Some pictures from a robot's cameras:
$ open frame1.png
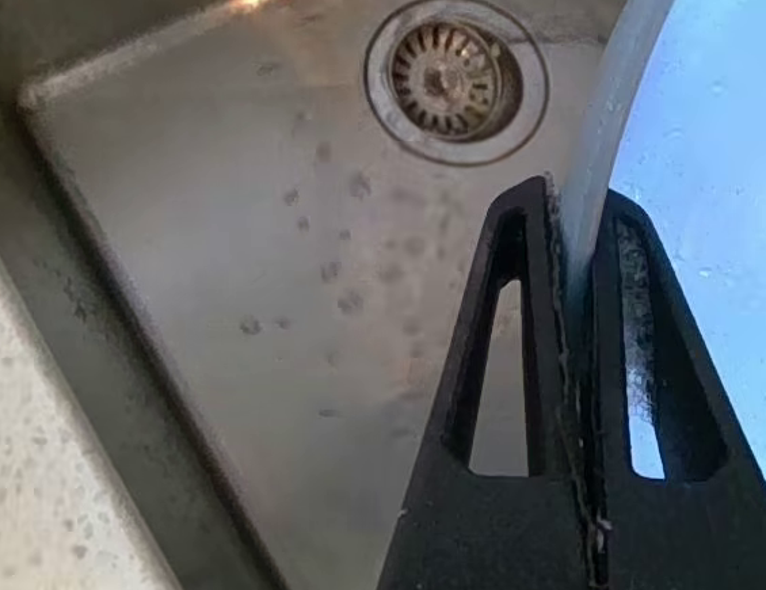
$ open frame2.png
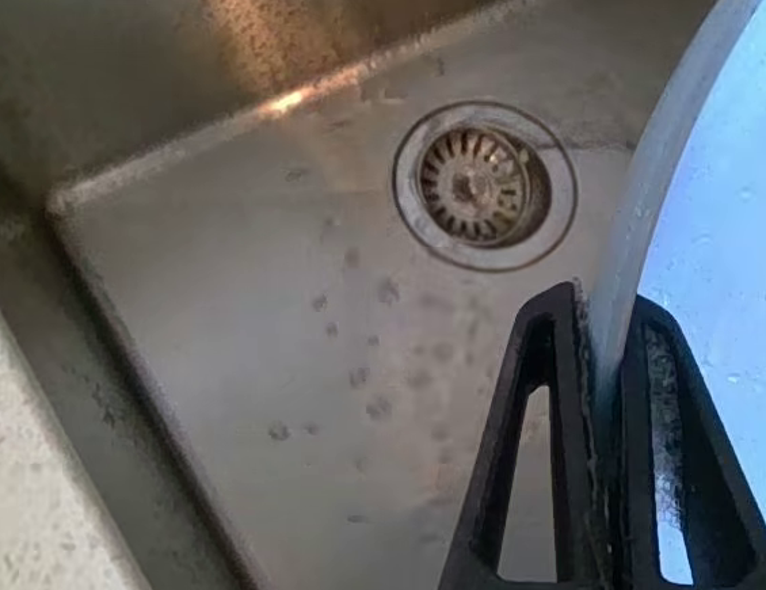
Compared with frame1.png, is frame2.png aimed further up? Yes
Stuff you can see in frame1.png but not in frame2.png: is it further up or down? Down
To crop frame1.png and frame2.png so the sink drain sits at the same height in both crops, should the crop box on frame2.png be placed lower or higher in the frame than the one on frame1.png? Lower
